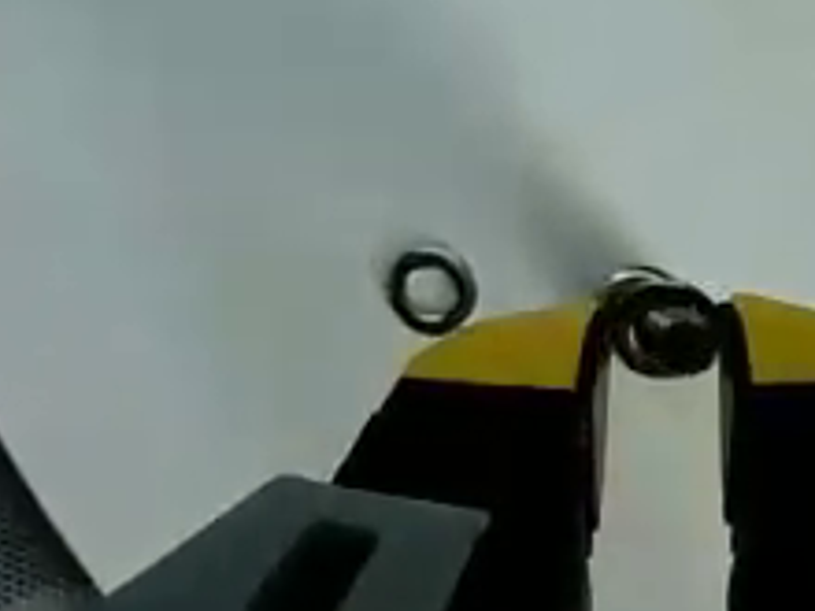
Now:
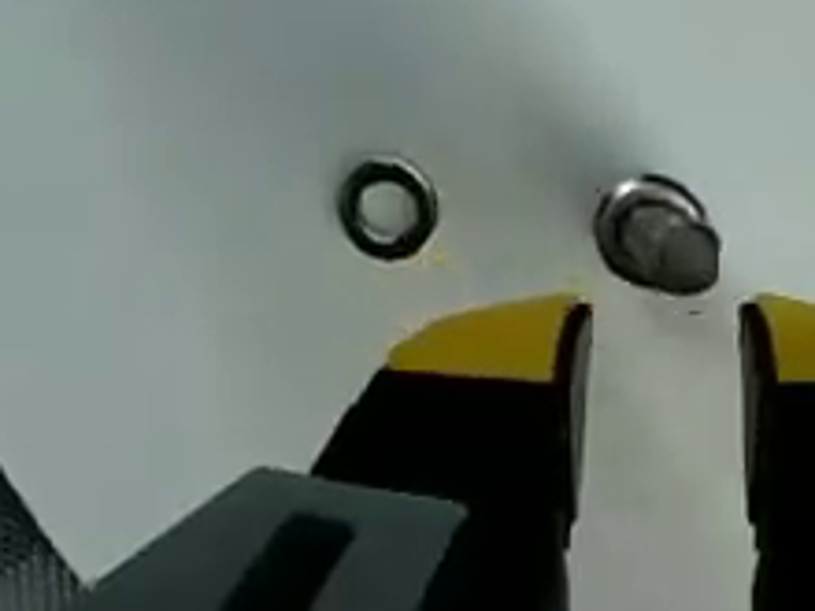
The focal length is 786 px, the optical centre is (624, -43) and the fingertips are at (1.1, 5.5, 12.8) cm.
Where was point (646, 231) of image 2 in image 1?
[651, 324]
